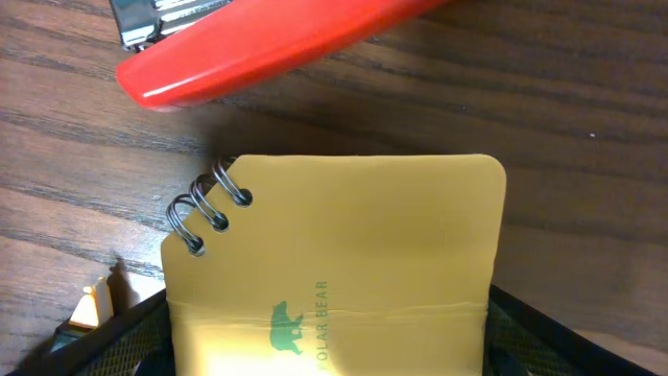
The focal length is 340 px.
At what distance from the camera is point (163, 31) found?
0.069 m

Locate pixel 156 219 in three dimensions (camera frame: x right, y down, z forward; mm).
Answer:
(-49, 9, 95)

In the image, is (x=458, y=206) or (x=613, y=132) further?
(x=613, y=132)

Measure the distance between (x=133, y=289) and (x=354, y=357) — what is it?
0.221 ft

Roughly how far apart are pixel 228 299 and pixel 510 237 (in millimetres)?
80

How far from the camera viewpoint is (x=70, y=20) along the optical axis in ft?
0.278

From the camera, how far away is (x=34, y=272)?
3.80 inches

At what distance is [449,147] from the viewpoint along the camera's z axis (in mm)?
94

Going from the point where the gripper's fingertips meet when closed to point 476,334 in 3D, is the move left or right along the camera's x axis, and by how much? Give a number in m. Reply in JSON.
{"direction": "right", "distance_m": 0.035}

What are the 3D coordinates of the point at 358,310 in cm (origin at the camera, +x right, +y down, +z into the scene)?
(0.6, 2.8, 7.5)

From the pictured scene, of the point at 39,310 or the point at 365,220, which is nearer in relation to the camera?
the point at 365,220

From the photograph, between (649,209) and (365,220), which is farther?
(649,209)

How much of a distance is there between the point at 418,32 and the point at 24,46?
0.101m

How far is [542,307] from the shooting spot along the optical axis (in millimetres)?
104

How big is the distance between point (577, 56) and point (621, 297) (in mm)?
74

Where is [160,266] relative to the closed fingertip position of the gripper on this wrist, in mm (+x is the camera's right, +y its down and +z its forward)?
(-49, -12, 3)

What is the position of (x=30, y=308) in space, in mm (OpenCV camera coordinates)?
(-88, 36, 98)

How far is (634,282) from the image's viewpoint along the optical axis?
103 millimetres

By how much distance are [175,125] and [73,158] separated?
0.030 meters

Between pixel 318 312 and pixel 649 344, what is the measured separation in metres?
0.111

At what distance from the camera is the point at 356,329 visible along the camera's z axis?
0.248 feet

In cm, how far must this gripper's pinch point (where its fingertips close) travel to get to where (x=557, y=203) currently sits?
7.3

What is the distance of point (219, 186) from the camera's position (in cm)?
7.3

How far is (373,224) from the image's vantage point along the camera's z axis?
7.3cm
